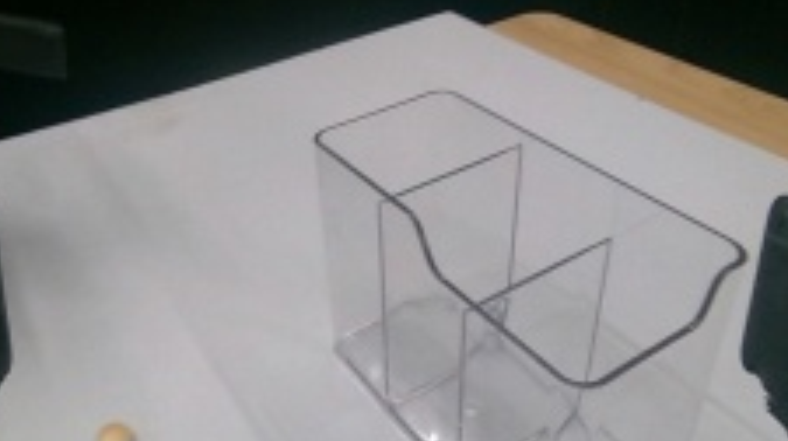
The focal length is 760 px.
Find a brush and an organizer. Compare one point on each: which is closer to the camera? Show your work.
Brush: at (117, 435), depth ≈ 28.3 cm
Organizer: at (530, 302), depth ≈ 23.1 cm
Compare the depths: 23.1 < 28.3
Closer: organizer
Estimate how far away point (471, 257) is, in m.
0.28
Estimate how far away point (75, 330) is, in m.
0.34
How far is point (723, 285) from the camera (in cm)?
19.3
